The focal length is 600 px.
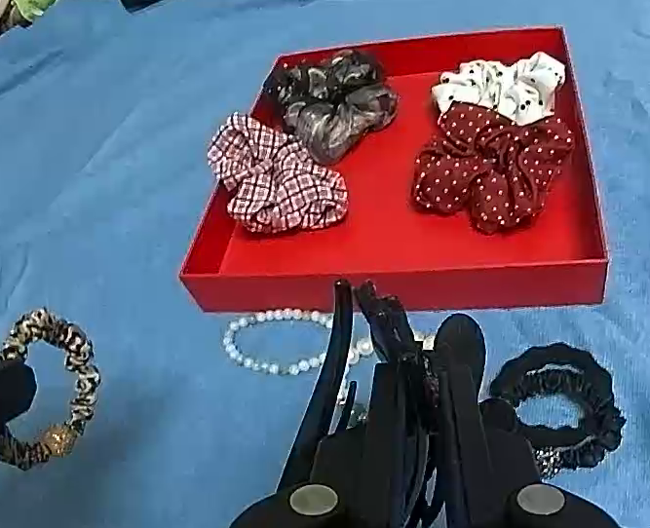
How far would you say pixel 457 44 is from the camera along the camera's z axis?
0.438 m

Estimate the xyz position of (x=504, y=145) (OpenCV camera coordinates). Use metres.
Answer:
(0.108, -0.072, 0.348)

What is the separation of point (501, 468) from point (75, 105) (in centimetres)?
63.1

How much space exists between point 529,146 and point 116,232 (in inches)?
11.93

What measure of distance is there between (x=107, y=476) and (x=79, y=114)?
41.6cm

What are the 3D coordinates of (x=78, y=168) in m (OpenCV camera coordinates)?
(-0.230, -0.084, 0.516)

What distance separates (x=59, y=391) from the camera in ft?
1.141

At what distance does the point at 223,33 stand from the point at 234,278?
402mm

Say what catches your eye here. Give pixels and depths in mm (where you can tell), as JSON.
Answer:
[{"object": "leopard-print hair tie", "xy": [66, 383]}, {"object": "red tray", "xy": [404, 281]}, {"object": "black hair tie", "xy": [559, 407]}, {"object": "black lacy hair clip", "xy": [388, 333], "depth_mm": 128}, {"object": "pale bead bracelet", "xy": [278, 338]}]

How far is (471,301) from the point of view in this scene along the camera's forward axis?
0.306m

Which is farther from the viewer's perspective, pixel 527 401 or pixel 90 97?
pixel 90 97

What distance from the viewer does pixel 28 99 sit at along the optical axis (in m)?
0.647

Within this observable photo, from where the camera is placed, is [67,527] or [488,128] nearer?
[67,527]

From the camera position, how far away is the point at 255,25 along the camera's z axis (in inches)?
24.58

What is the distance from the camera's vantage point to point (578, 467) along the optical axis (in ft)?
0.768

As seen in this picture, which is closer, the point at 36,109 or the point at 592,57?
the point at 592,57

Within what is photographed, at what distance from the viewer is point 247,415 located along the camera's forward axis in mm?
305

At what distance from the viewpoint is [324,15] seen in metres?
0.612
